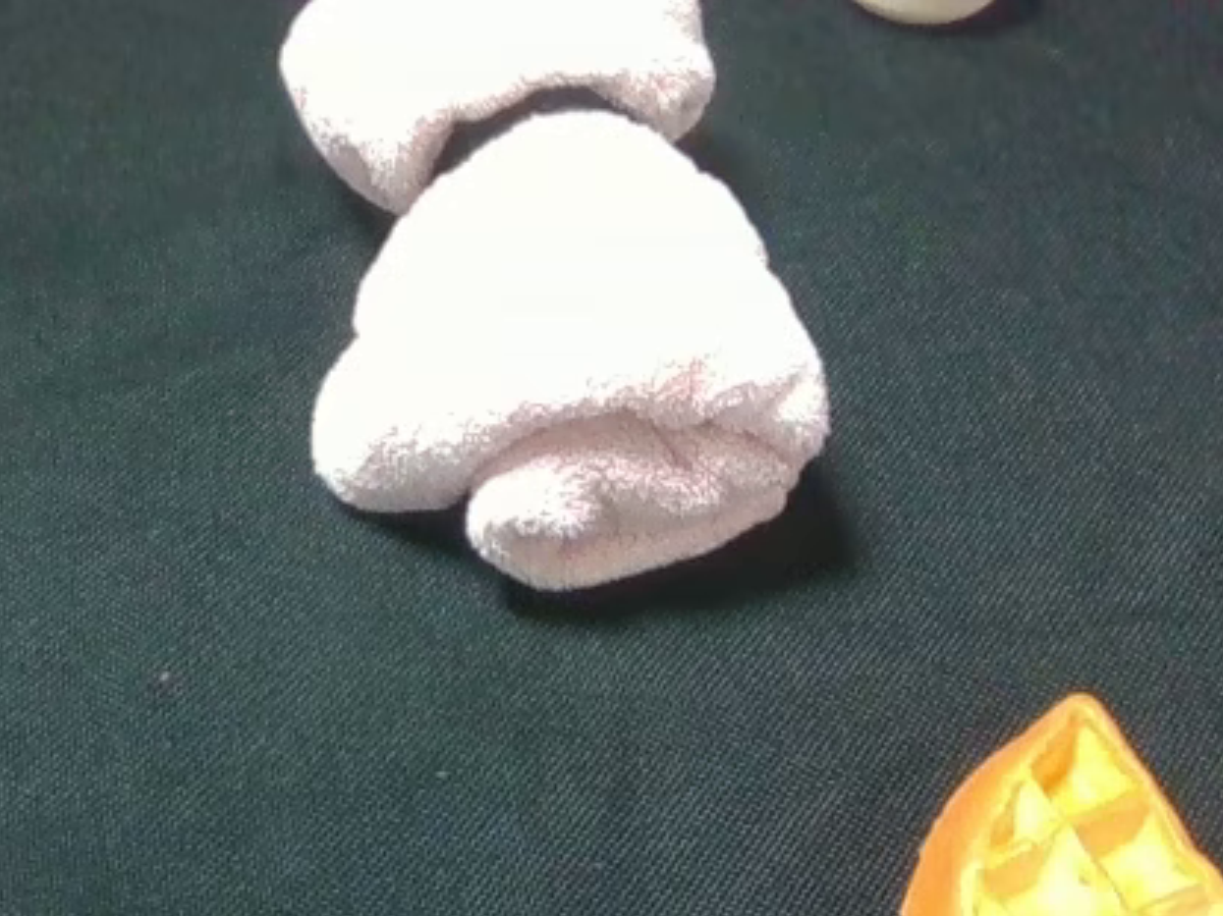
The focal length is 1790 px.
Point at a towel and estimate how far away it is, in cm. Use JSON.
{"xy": [579, 357], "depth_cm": 36.1}
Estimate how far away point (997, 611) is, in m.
0.397
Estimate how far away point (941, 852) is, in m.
0.350
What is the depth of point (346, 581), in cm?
40.5
